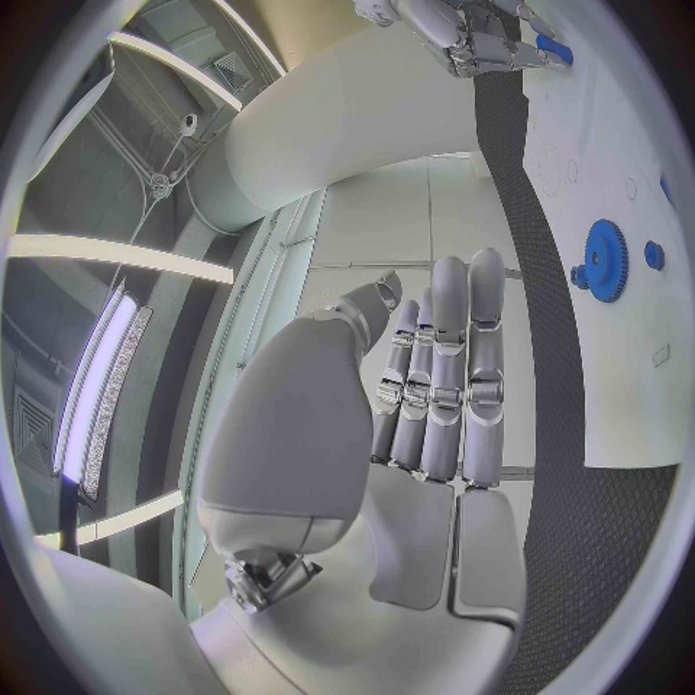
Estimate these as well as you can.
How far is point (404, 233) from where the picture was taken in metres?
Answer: Its depth is about 1.20 m.
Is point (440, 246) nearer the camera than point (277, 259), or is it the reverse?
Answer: Point (440, 246).
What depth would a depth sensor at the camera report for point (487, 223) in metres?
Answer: It's about 1.00 m away.
